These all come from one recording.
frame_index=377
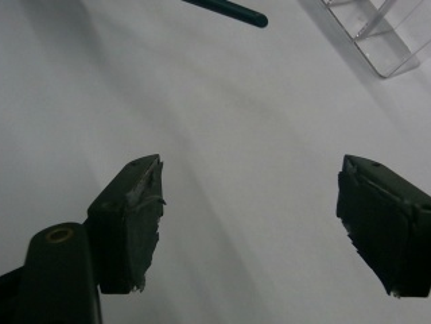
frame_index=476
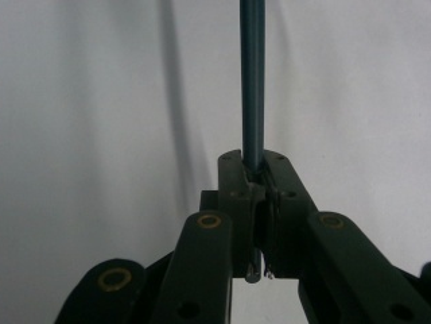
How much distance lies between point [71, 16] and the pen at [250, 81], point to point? Approx. 11.3 cm.
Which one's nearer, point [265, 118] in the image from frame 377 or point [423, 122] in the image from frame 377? Point [265, 118] in the image from frame 377.
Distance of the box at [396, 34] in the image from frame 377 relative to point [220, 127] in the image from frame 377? Approx. 15.6 cm.
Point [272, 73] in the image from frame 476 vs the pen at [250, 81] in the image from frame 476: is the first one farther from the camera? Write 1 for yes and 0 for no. 1
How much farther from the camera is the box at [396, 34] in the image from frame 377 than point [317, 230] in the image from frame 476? 15.2 cm.
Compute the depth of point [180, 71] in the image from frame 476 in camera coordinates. Approx. 15.1 cm.
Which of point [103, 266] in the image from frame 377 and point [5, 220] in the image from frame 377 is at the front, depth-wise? Point [103, 266] in the image from frame 377.
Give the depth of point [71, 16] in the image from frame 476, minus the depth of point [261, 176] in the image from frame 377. -3.7 cm.
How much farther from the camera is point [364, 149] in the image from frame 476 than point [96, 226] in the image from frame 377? 9.6 cm.
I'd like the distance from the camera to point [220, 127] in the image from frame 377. Approx. 18.8 cm.
